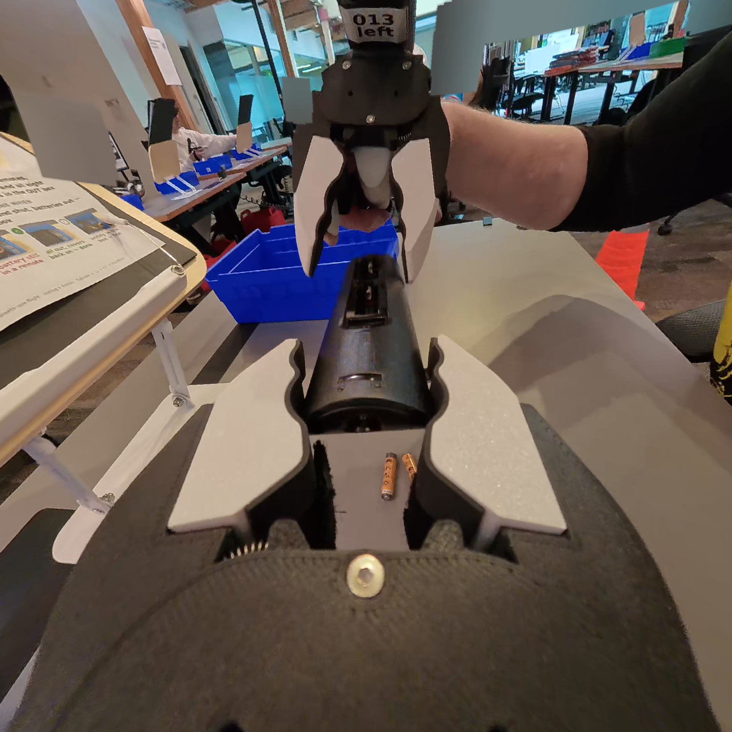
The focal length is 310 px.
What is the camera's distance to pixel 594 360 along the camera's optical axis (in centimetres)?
35.0

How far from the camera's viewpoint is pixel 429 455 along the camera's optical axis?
0.243 feet

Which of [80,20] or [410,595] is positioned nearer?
[410,595]

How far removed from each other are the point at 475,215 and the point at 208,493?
3.236m

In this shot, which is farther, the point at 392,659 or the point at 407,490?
the point at 407,490

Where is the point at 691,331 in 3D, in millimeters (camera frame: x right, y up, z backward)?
(376, 40, -356)

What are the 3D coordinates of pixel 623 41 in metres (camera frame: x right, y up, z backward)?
(3.026, 3.808, -3.603)

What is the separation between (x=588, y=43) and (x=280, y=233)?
6.380 metres

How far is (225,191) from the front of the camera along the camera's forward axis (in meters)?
2.595

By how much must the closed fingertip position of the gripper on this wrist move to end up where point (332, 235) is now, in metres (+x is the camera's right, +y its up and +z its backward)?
(-0.029, 0.100, -0.117)

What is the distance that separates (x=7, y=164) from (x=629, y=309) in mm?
682

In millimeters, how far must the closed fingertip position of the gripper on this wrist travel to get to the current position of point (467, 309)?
368

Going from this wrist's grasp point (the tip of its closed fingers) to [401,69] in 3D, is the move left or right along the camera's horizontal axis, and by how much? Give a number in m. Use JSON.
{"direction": "right", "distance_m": 0.023}

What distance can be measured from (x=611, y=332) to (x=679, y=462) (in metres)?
0.177

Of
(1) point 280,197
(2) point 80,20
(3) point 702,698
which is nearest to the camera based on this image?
(3) point 702,698

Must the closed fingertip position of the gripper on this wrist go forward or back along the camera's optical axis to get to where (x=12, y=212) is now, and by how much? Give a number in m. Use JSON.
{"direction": "forward", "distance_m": 0.108}

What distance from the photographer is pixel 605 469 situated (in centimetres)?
26.1

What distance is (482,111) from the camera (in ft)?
0.923

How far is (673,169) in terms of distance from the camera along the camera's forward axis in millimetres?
284

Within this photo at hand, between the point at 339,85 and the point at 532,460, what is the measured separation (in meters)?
0.256

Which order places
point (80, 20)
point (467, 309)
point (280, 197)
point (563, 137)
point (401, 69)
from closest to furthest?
point (401, 69) → point (563, 137) → point (467, 309) → point (280, 197) → point (80, 20)

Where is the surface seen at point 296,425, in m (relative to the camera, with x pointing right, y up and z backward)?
(-0.019, -0.016, -0.082)

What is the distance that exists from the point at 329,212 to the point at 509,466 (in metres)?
0.205

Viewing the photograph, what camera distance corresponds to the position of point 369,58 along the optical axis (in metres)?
0.205

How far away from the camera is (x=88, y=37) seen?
4.467 meters

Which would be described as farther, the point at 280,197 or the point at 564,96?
the point at 564,96

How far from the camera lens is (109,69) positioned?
4.689m
